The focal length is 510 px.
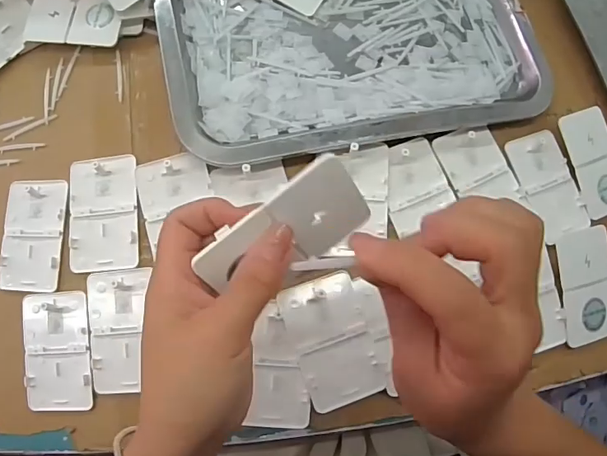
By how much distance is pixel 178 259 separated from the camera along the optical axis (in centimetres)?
23.3

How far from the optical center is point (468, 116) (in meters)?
0.368

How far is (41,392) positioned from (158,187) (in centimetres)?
17.4

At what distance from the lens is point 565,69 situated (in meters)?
0.404

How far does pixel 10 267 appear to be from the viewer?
33.3cm

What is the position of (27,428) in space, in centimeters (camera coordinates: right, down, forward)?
(-20.1, 14.8, 31.0)

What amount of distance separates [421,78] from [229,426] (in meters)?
0.293

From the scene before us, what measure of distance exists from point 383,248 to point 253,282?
0.221 feet

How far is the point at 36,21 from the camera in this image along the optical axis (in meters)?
0.361

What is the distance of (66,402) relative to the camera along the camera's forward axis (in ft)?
1.029

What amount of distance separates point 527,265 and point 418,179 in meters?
0.193

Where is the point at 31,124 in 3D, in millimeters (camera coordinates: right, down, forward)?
(-221, -89, 366)

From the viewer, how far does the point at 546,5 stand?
0.422 m

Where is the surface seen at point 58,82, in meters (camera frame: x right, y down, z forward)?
(-0.201, -0.126, 0.375)

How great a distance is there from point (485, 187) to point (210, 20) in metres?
0.250

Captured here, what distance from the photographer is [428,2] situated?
398 mm

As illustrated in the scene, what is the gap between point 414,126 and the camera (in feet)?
1.182
